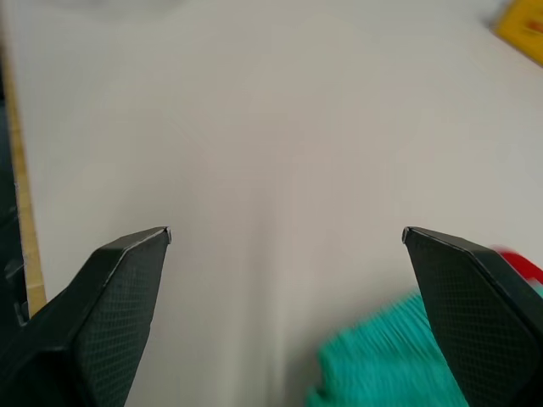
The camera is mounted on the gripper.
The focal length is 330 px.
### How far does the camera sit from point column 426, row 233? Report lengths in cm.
9.3

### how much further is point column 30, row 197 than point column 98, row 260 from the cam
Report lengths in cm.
11.4

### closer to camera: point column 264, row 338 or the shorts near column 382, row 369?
shorts near column 382, row 369

